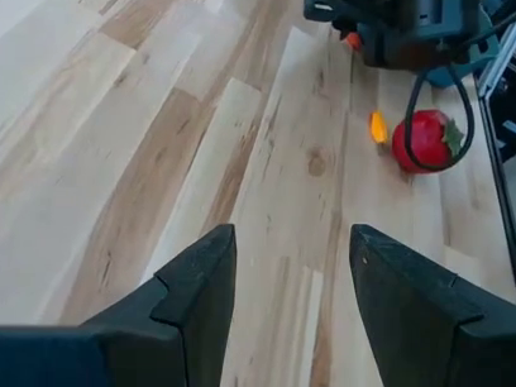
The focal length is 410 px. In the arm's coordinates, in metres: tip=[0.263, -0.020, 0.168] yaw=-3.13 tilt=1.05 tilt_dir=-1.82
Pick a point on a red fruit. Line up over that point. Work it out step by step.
Red fruit: at (436, 133)
Where the gripper would land: (153, 374)
Offset right in the picture: about 0.232 m
Offset up in the picture: about 0.227 m
Picture right, in the arm's axes = (cos(yaw), sin(yaw)) = (cos(-3.13), sin(-3.13)) = (-1.000, -0.012)
Picture up, in the arm's axes = (-sin(yaw), cos(yaw)) = (0.012, -1.000)
Move = offset right * picture right + offset up * picture up = 0.232 * (-1.000, -0.012) + 0.227 * (0.012, -1.000) = (-0.229, -0.230) m
New position = tip + move = (0.263, -0.020) + (-0.229, -0.230) = (0.034, -0.250) m
Distance to move = sqrt((-0.229)^2 + (-0.230)^2) = 0.325 m
Lined up before moving (within 0.02 m)? 0.325 >= 0.02, so no
